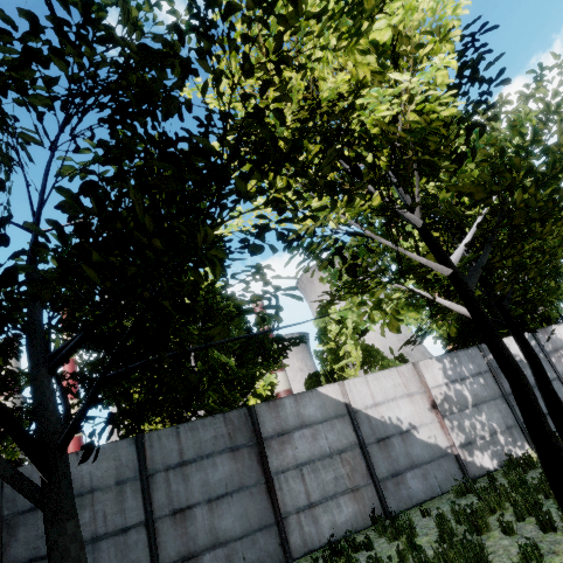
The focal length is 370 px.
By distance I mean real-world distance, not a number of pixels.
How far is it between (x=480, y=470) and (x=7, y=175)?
1366 cm

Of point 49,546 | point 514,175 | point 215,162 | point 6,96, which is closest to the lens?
point 215,162

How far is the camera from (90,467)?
338 inches

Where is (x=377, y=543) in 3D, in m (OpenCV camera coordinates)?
(2.11, 5.75, 8.15)

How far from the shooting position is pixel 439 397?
39.7 ft

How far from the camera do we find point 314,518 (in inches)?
372

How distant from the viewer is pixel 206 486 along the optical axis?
9061 mm

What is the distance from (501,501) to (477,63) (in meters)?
8.63

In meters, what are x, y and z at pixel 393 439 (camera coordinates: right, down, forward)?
(3.29, 4.68, 11.01)

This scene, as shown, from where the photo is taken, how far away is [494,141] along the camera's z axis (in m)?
5.59

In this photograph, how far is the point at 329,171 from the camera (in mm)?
2778

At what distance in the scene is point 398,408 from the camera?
1155 centimetres

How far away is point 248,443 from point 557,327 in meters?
13.4

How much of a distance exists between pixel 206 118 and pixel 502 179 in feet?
13.1

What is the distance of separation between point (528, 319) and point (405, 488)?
8706 mm

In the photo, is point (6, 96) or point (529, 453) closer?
point (6, 96)

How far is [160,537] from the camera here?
27.4 feet

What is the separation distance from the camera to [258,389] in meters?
14.4

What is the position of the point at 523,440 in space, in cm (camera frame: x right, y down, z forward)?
(791, 521, 1218)

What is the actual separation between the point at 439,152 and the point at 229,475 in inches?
343

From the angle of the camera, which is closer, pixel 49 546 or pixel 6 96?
pixel 49 546

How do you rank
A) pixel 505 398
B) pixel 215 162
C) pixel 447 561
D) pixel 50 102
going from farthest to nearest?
pixel 505 398 > pixel 447 561 > pixel 50 102 > pixel 215 162

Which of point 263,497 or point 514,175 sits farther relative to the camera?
point 263,497
